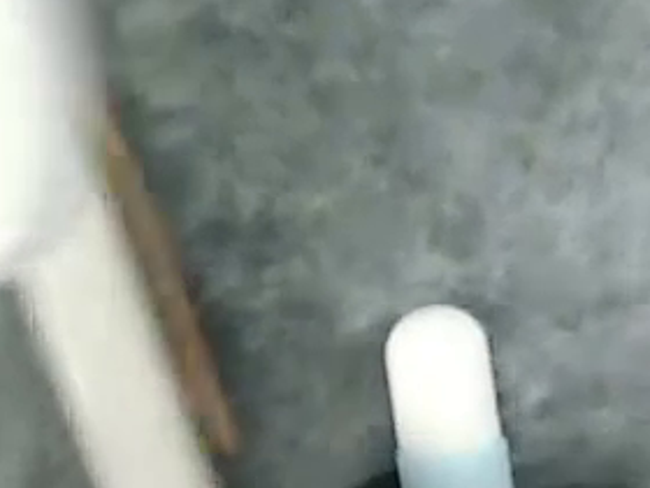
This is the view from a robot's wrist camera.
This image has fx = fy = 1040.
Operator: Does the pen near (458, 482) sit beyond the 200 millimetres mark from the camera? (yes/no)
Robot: No.
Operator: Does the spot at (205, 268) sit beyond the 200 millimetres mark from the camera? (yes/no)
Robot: No.
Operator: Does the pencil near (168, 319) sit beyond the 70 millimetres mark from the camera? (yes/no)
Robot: Yes.
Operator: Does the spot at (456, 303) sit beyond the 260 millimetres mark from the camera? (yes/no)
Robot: No.
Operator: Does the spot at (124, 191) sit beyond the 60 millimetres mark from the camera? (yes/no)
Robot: Yes.
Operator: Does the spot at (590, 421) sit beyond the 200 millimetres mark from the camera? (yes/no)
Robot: No.
